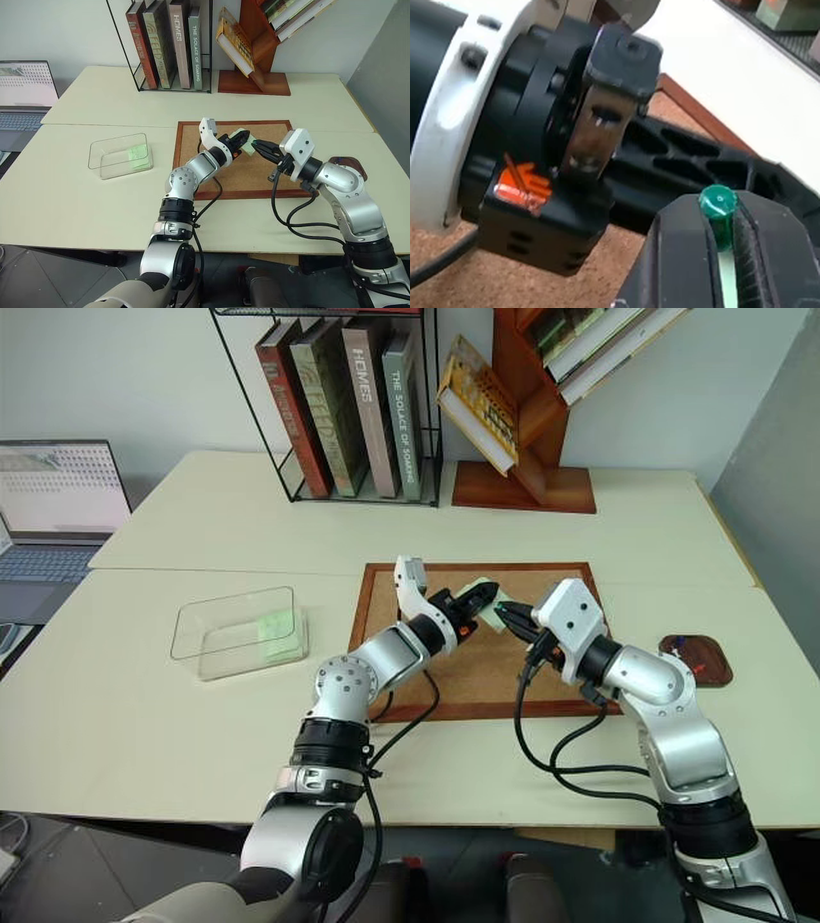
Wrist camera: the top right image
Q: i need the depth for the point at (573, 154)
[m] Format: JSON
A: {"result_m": 0.129}
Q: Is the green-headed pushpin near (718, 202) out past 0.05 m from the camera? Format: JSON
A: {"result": true}
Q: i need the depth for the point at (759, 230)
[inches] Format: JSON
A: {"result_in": 3.1}
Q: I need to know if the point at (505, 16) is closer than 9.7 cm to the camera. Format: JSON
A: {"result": false}
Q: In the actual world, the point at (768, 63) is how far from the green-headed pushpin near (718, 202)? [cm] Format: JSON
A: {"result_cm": 42.4}
